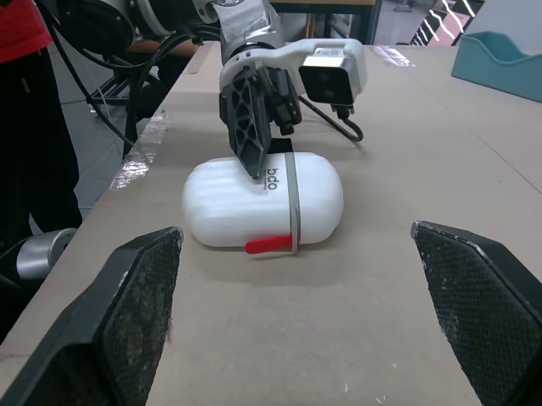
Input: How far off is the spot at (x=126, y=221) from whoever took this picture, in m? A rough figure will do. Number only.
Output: 0.25
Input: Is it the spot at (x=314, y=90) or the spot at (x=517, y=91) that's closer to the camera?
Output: spot at (x=314, y=90)
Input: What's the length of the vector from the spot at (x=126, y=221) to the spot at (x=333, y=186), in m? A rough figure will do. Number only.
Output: 0.15
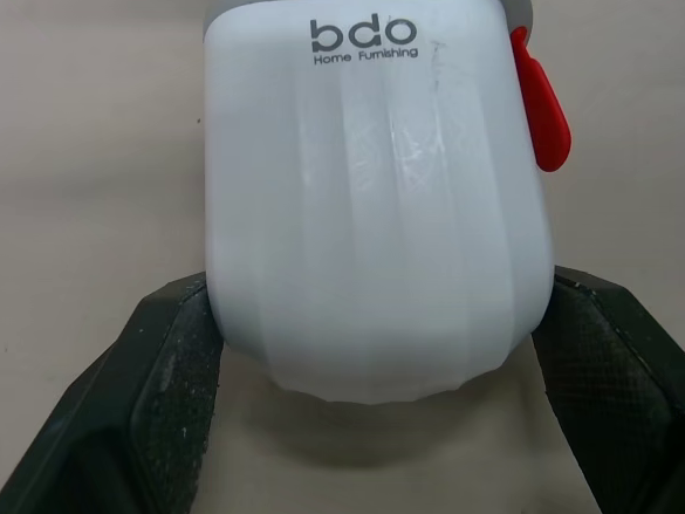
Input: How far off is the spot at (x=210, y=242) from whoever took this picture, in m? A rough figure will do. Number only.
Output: 0.08
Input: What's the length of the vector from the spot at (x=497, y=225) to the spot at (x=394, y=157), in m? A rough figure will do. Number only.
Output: 0.02
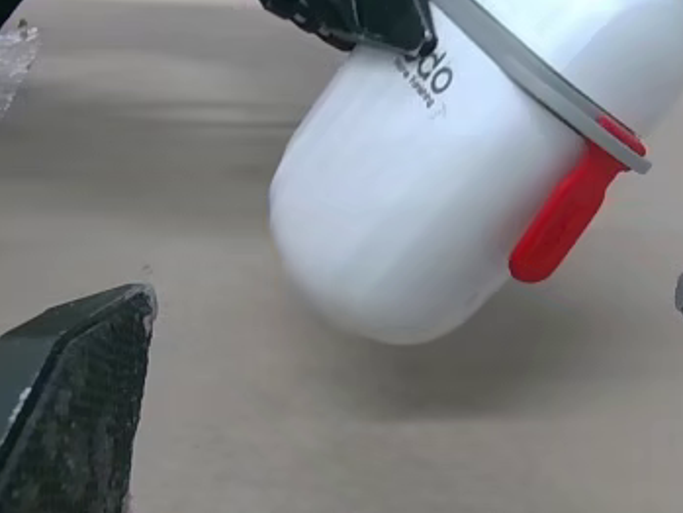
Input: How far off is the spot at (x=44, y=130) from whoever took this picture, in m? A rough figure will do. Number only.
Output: 0.32
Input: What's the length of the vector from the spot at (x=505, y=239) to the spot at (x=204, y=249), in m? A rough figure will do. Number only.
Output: 0.13
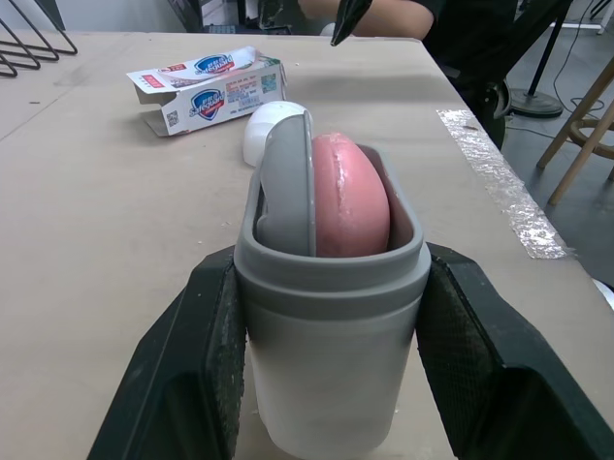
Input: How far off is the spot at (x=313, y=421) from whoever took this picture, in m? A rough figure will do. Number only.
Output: 0.09
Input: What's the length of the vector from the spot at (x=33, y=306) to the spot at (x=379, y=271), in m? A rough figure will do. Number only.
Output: 0.18
